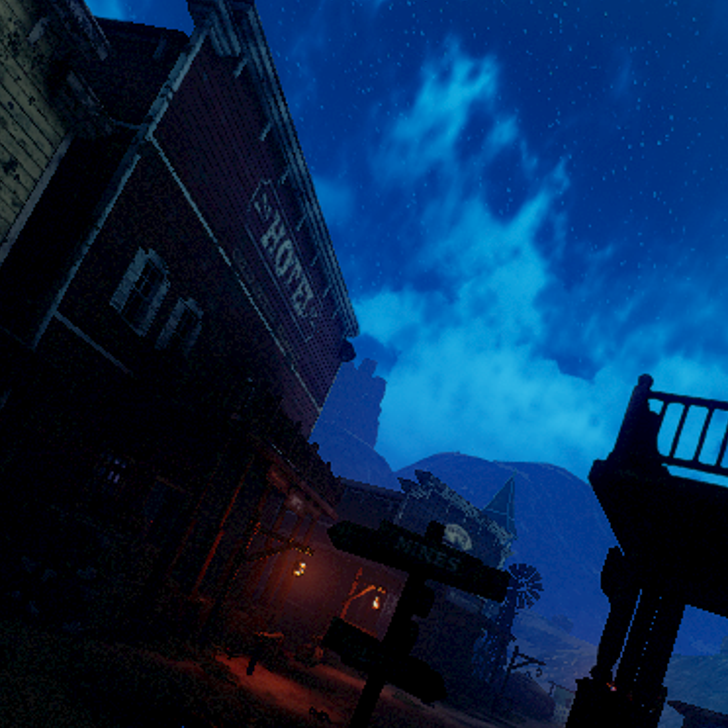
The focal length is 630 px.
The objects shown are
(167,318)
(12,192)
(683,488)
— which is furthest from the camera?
(167,318)

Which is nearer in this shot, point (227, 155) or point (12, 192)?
point (12, 192)

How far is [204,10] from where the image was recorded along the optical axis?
13.4 meters

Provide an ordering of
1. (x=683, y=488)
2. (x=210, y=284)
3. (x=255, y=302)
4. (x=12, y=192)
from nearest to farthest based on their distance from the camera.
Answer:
(x=683, y=488) → (x=12, y=192) → (x=210, y=284) → (x=255, y=302)

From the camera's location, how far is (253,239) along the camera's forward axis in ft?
58.1

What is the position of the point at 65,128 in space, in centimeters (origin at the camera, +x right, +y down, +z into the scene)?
(-494, -379, 1071)

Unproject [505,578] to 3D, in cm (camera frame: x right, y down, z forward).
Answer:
(129, 198, 559)

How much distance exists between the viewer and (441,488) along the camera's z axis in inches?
1172

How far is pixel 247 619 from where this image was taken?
614 inches

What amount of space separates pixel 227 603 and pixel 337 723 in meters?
4.86

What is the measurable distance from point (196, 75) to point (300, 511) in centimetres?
1112

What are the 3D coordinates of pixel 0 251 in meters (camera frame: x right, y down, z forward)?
(-5.78, -1.73, 9.99)

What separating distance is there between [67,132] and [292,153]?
806 cm

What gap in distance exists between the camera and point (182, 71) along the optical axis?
1325 centimetres

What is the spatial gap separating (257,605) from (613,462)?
1455 cm

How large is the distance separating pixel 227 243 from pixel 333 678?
41.5 ft

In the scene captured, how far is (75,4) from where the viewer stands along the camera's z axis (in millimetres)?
9989

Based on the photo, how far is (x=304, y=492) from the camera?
1786cm

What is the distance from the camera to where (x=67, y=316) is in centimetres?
1183

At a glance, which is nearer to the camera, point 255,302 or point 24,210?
point 24,210

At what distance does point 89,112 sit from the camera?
1070 centimetres

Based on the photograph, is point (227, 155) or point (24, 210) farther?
point (227, 155)

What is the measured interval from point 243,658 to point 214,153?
1197 cm
